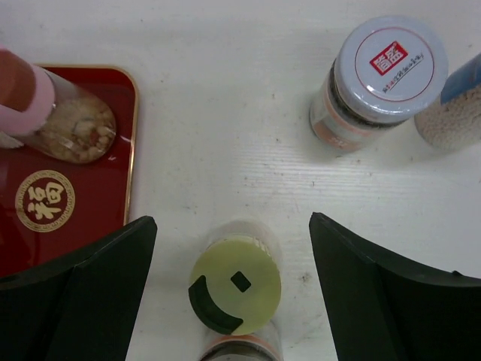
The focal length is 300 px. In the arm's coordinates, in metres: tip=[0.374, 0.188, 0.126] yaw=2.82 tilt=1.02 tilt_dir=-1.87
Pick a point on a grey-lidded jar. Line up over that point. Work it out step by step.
Grey-lidded jar: pixel (388, 73)
Where the gripper would land: (243, 223)
Error right in the image: about 0.089 m
Error up in the image: about 0.081 m
Image right, in the arm's axes = (cos(yaw), sin(yaw)) = (cos(2.82), sin(2.82)) = (-0.949, 0.316)
Image up, in the arm's axes = (-sin(yaw), cos(yaw)) = (-0.316, -0.949)
Move = error right * image right + error up * image up = 0.089 * (-0.949, 0.316) + 0.081 * (-0.316, -0.949) = (-0.110, -0.049) m
New position = tip + move = (0.374, 0.188) + (-0.110, -0.049) = (0.264, 0.139) m
Length of the move = sqrt((-0.110)^2 + (-0.049)^2) = 0.120 m
Lined up before the move (within 0.02 m)? 0.120 >= 0.02, so no
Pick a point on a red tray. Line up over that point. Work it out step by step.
Red tray: pixel (37, 235)
Where the gripper would land: (243, 223)
Error right in the image: about -0.184 m
Error up in the image: about -0.007 m
Image right, in the arm's axes = (cos(yaw), sin(yaw)) = (cos(2.82), sin(2.82)) = (-0.949, 0.316)
Image up, in the arm's axes = (-sin(yaw), cos(yaw)) = (-0.316, -0.949)
Move = error right * image right + error up * image up = -0.184 * (-0.949, 0.316) + (-0.007) * (-0.316, -0.949) = (0.177, -0.052) m
New position = tip + move = (0.374, 0.188) + (0.177, -0.052) = (0.551, 0.136) m
Length of the move = sqrt(0.177^2 + (-0.052)^2) = 0.184 m
Lined up before the move (within 0.02 m)? 0.184 >= 0.02, so no
